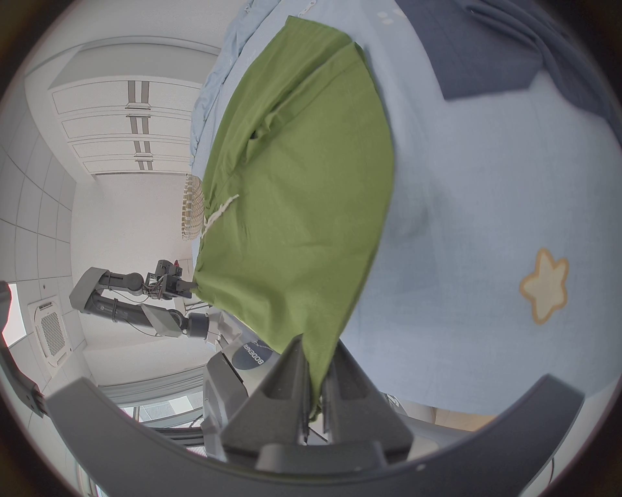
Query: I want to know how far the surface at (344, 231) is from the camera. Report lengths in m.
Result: Approximately 0.123 meters
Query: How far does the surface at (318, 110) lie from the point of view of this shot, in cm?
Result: Approximately 13.3 centimeters
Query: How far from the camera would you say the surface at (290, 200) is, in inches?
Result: Approximately 6.6 inches
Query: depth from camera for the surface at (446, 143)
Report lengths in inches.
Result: Approximately 2.8 inches
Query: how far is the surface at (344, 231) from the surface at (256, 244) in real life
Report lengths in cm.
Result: Approximately 14.3 centimeters
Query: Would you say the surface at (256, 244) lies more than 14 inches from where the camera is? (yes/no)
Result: No
